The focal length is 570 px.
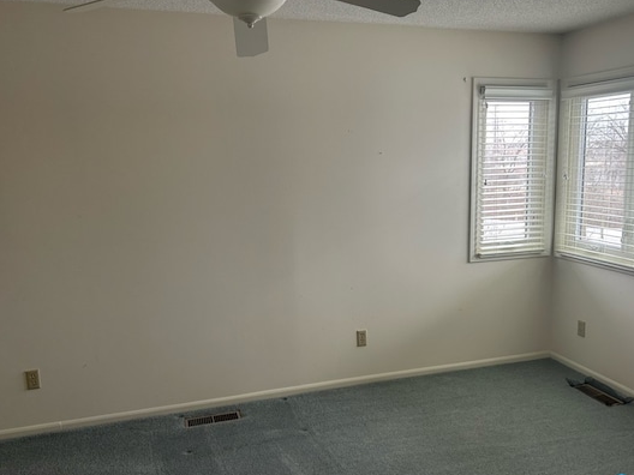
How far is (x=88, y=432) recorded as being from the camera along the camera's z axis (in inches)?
127

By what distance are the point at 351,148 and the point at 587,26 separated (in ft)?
5.69

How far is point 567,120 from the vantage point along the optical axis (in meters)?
3.85

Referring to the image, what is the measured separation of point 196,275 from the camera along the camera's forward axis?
11.1ft

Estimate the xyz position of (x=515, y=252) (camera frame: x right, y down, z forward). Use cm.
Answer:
(141, 11, 399)

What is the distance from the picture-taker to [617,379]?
11.7 feet

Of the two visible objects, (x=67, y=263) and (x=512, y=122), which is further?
(x=512, y=122)

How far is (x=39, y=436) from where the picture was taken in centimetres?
320

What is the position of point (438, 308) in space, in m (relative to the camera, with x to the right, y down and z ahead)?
(0.84, 0.49, 3.90)

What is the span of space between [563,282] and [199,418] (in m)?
2.65

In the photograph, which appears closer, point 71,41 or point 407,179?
point 71,41

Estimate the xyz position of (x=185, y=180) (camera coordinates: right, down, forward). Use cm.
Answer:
(-75, -32, 329)

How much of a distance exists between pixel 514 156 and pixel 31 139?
2.97 metres

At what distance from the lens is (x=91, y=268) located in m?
3.21

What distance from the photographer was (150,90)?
319 centimetres

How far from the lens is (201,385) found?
3.48 metres

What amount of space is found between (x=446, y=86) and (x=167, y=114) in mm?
1764

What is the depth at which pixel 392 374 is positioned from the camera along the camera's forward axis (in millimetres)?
3849

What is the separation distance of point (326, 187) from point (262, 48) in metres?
1.31

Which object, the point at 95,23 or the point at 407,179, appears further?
the point at 407,179

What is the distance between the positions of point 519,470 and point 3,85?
10.5ft
